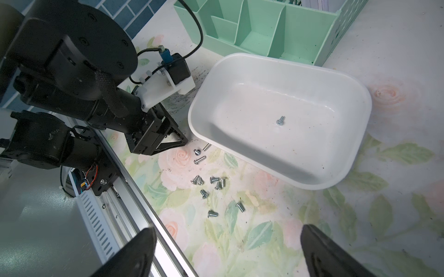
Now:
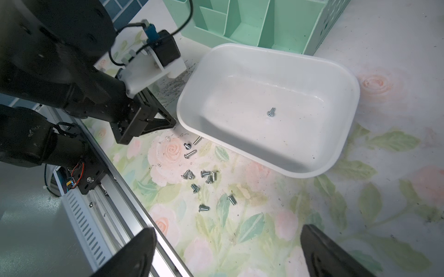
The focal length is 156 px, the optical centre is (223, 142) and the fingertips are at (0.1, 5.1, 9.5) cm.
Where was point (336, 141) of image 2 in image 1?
[347, 153]
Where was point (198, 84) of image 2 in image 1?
[208, 92]
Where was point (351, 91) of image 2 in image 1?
[362, 103]
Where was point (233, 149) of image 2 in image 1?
[242, 158]
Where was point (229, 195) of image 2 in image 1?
[238, 202]
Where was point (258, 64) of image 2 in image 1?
[268, 73]
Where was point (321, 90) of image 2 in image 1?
[331, 100]
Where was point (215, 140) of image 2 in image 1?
[224, 147]
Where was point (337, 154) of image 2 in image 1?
[349, 166]
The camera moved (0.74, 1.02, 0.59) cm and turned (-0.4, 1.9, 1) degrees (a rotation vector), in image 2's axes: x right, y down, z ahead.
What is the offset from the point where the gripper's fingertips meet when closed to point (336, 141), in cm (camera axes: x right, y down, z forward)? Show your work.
Match in image 1: (347, 153)
Lens distortion: small
With the camera's turn undone = (347, 153) rotated by (0.4, -1.9, -1) degrees = (339, 150)
Shift in y = 150 − 141 = 9 px, too small to triangulate
Depth ≈ 19.5 cm
Right of the camera = (x − centre x) × depth ÷ focal length = (336 − 223) × 19.5 ÷ 156 = 14.1 cm
Down from the camera = (y − centre y) × depth ÷ focal length = (141 − 142) × 19.5 ÷ 156 = -0.1 cm
Offset = (right, down, depth) − fingertips = (14.1, -0.1, 19.5) − (0.1, 5.1, 9.5) = (14.0, -5.2, 10.0) cm
Between the fingers? no
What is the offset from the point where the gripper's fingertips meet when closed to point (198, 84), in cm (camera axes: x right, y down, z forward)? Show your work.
Match in image 1: (208, 92)
Lens distortion: small
With the camera's turn undone = (208, 92) rotated by (0.4, -1.9, -1) degrees = (202, 91)
Shift in y = 91 − 84 = 7 px, too small to triangulate
Depth ≈ 29.7 cm
Right of the camera ≈ -4.8 cm
Down from the camera ≈ -10.3 cm
Offset = (right, down, depth) − fingertips = (-4.8, -10.3, 29.7) − (0.1, 5.1, 9.5) = (-4.9, -15.4, 20.2) cm
Between the fingers? no
